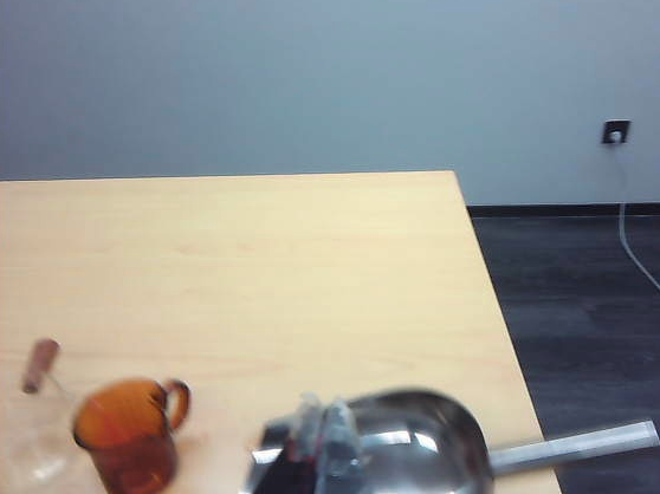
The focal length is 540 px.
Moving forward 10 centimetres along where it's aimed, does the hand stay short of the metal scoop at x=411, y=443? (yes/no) Yes
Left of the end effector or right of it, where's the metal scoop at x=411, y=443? Right
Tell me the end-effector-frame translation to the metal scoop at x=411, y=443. Right 2.9 centimetres; down 24.8 centimetres; forward 16.9 centimetres
